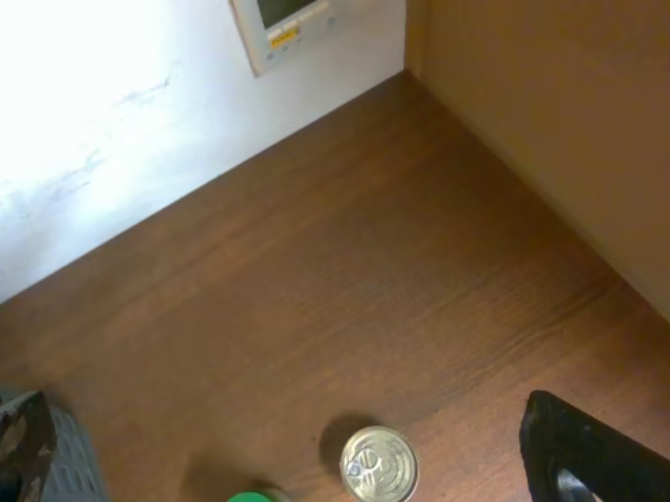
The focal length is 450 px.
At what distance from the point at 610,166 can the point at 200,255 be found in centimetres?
48.1

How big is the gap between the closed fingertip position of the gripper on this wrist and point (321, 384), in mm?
439

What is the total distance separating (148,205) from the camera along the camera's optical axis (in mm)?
617

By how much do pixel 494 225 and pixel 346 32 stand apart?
306 mm

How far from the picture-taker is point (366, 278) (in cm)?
56.7

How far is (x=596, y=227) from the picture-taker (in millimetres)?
539

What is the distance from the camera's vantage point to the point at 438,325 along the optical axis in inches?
21.07

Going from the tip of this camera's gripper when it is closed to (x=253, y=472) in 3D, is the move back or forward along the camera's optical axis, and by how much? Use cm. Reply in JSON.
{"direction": "forward", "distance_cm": 38.9}

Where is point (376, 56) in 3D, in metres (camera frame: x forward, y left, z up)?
(0.647, -0.057, 0.275)

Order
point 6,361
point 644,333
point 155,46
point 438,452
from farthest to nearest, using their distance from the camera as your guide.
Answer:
point 6,361 → point 644,333 → point 438,452 → point 155,46

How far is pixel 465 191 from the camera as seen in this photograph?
23.83 inches

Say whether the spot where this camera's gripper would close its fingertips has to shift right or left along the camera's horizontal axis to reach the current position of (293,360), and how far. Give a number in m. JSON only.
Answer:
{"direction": "left", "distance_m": 0.040}

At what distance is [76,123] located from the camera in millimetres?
460

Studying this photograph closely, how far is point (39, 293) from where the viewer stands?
23.47 inches

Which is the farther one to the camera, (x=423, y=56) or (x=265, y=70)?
(x=423, y=56)

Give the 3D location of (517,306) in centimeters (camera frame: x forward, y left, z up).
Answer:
(53.7, -20.6, -6.3)

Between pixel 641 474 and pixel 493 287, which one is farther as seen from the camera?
pixel 493 287

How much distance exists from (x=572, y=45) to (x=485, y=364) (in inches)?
12.96

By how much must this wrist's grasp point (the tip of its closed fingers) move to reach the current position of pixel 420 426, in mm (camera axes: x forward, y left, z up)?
(398, -100, -152)

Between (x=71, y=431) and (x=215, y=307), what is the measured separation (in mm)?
214

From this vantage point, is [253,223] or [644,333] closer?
[644,333]

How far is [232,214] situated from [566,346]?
0.43m

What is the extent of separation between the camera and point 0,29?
35.5 cm

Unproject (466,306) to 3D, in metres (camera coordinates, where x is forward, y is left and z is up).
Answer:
(0.542, -0.151, -0.064)

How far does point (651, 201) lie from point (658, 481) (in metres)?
0.48

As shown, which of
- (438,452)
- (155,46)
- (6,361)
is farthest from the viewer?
(6,361)

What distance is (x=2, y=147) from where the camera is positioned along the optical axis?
43.2 cm
